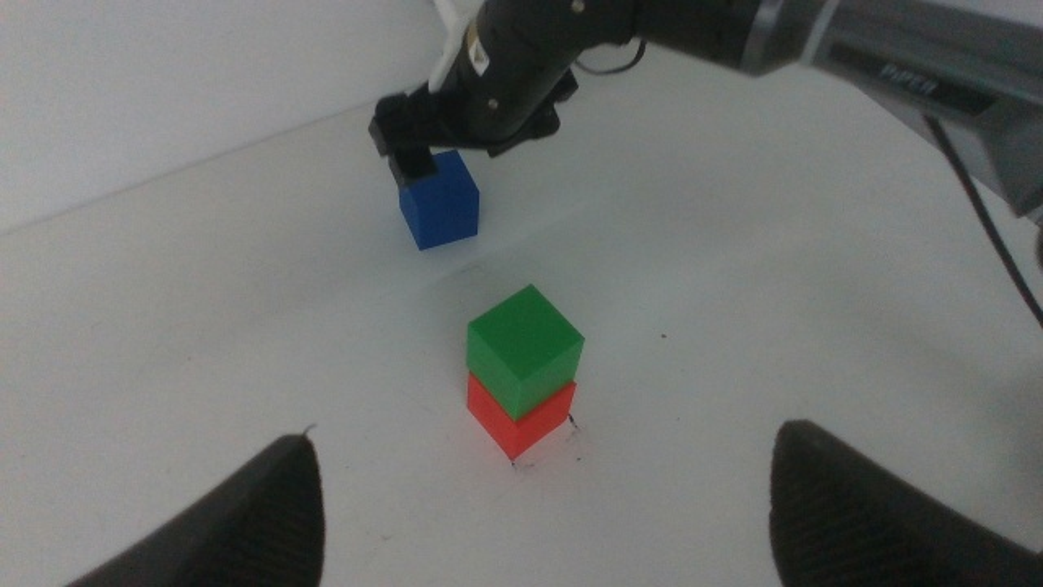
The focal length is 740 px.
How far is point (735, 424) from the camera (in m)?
0.515
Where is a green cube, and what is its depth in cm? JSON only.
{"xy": [523, 339], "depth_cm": 42.6}
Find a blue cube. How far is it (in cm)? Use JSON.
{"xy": [435, 198], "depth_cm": 55.5}
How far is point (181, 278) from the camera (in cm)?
56.4
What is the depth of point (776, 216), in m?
0.631
